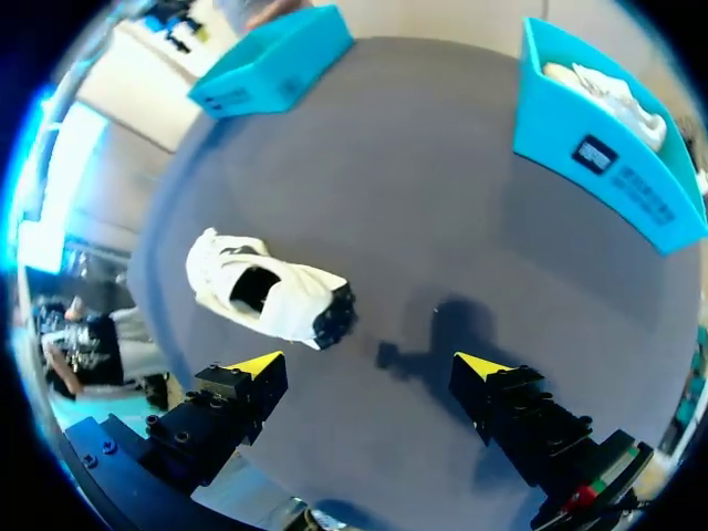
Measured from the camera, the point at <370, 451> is 238 mm away.
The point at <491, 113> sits 265 mm from the camera.
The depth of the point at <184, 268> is 386 mm.
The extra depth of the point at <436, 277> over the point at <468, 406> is 171 mm.
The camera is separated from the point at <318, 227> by 306 mm.
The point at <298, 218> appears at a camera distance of 317 mm.
